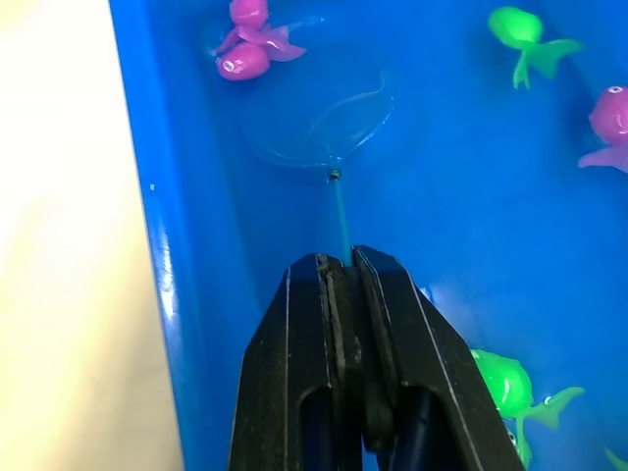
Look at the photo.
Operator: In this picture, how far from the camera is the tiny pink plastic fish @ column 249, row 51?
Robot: 15.7 centimeters
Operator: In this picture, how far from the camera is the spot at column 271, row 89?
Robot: 16.4 centimeters
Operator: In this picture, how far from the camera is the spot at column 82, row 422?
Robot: 15.8 centimeters
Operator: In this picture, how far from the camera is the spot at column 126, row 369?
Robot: 16.3 centimeters
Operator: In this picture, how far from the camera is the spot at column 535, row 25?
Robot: 15.5 centimeters
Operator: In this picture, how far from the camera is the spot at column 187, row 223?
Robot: 10.9 centimeters
